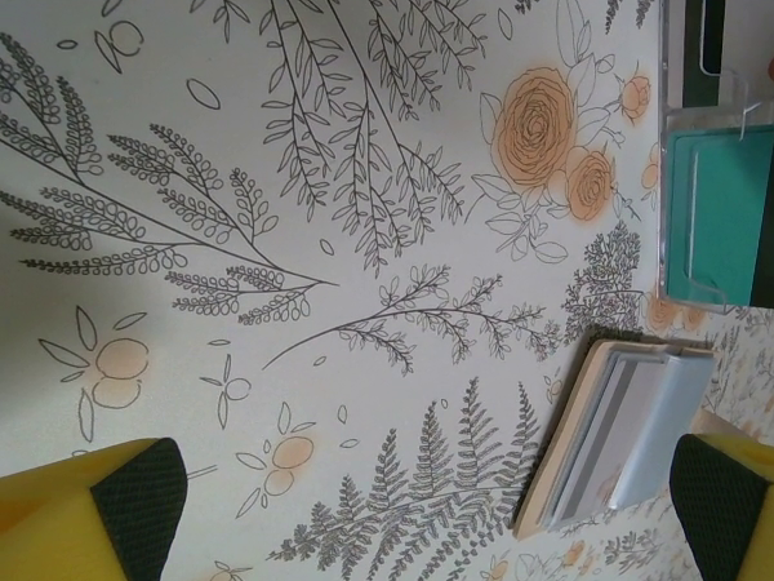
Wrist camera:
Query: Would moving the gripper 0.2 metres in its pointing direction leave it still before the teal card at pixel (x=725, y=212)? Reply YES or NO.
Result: NO.
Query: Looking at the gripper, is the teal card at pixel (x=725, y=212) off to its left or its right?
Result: In the photo, the teal card at pixel (x=725, y=212) is found to the right of the gripper.
